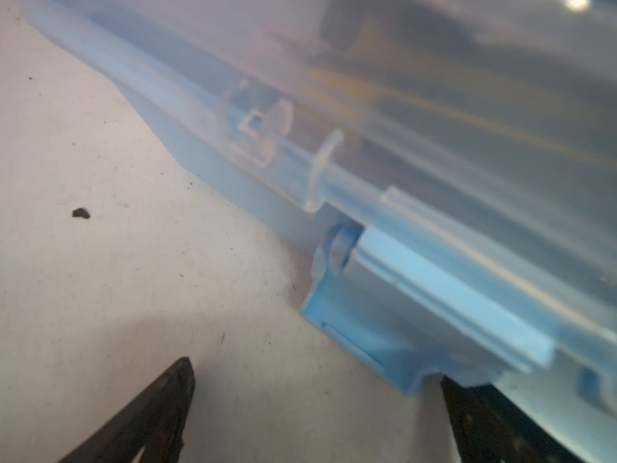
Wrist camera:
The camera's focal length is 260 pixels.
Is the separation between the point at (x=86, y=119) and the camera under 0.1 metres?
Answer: No.
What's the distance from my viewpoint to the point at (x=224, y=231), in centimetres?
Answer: Roughly 12.3 centimetres.
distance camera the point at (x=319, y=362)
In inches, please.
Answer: The camera is 4.0 inches from the point at (x=319, y=362).
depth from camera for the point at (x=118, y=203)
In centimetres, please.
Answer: Roughly 12.9 centimetres from the viewpoint.
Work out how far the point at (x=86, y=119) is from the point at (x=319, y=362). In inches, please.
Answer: approx 6.8 inches
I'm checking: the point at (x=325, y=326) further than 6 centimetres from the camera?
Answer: Yes.
